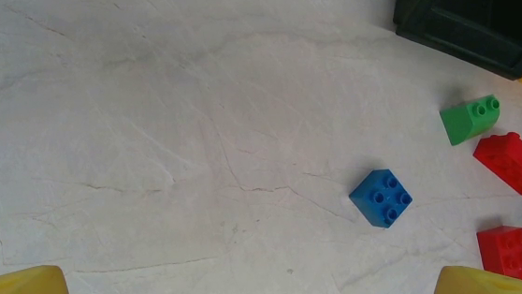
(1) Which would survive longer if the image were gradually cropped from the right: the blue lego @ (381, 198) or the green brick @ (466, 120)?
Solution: The blue lego
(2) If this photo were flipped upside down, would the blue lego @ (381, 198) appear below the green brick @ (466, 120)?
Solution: No
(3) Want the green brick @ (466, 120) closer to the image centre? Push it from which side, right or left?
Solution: Right
